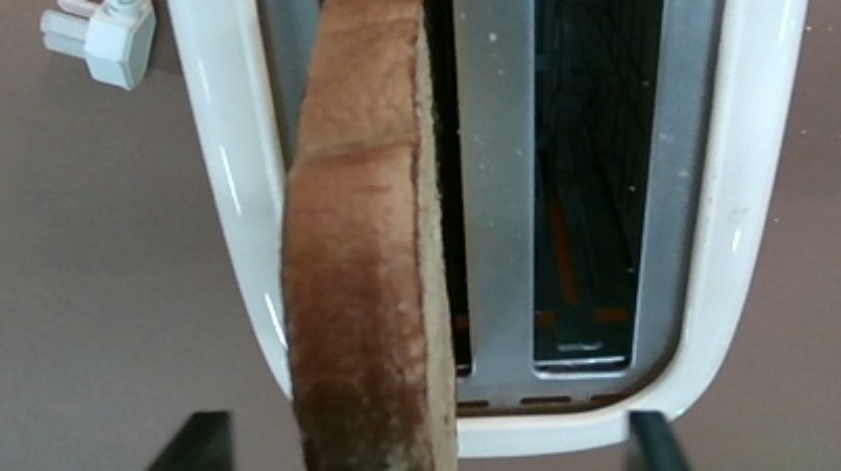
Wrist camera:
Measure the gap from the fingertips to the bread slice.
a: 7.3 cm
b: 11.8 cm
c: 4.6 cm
a: 7.3 cm
